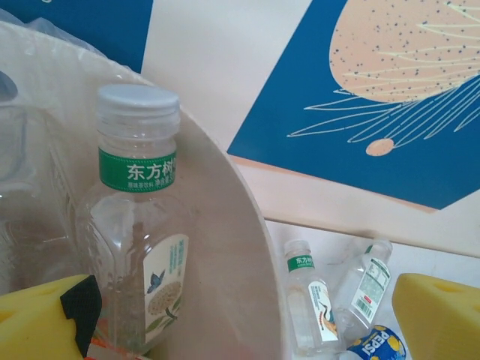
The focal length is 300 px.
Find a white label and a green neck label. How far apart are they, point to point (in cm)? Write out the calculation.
White label: pixel (317, 289), depth ~ 41.6 cm
Green neck label: pixel (295, 262), depth ~ 44.8 cm
Gap in the image plane ~ 3.8 cm
Depth gap = 44.8 - 41.6 = 3.2 cm
Distance = sqrt(gap in the image plane**2 + depth gap**2) = sqrt(3.8**2 + 3.2**2) = 5.0 cm
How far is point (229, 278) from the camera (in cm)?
16.5
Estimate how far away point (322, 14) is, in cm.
25.6
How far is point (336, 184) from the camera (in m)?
0.46
